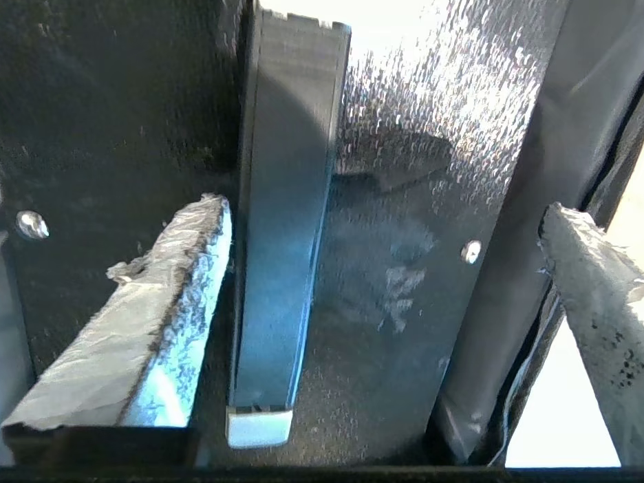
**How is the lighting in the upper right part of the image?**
Strong, bright light produces a speckled glare on the dark surface there.

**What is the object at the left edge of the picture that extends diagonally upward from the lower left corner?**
It appears to be a gripper finger wrapped in worn, silver-grey tape.

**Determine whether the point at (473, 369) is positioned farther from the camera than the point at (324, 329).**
yes

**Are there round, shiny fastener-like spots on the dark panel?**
Yes, there are.

